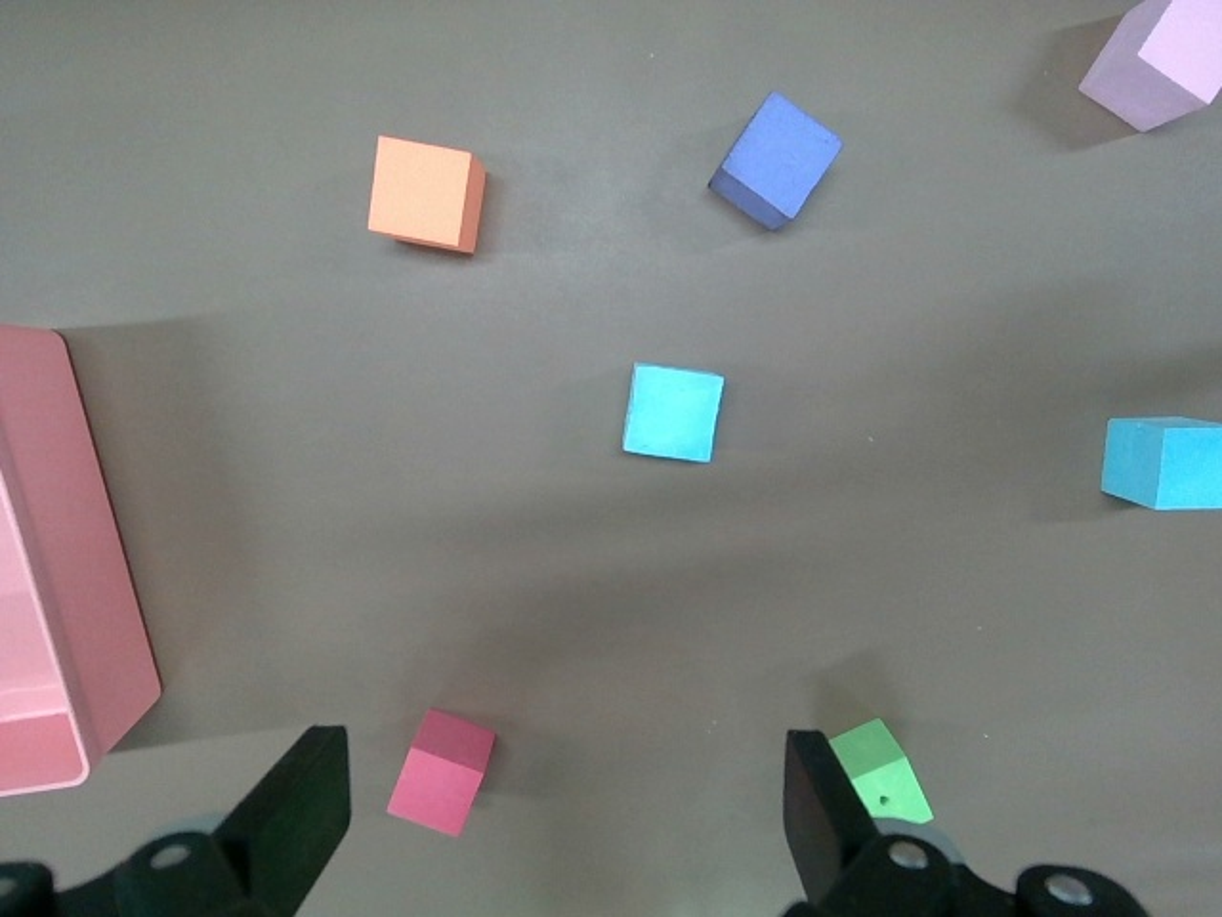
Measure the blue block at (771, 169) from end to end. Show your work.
True size ≈ 7.2 cm
Edges: (745, 210), (808, 115)
Apparent size = √((808 − 745)² + (210 − 115)²) = 114 px
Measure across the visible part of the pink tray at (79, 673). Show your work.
True size ≈ 27.8 cm
Edges: (80, 394), (80, 782)
Apparent size = 782 − 394 = 388 px
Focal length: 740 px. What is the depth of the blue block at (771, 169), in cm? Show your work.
Depth = focal length × true size / apparent size = 740 × 7.2 / 114 = 46.7 cm
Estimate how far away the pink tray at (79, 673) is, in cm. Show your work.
Depth = focal length × true size / apparent size = 740 × 27.8 / 388 = 53.0 cm
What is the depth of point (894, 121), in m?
0.532
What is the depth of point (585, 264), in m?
0.546
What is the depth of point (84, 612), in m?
0.516
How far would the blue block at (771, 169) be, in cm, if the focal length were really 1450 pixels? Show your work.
Depth = focal length × true size / apparent size = 1450 × 7.2 / 114 = 91.6 cm
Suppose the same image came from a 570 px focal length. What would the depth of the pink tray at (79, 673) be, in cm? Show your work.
Depth = focal length × true size / apparent size = 570 × 27.8 / 388 = 40.8 cm
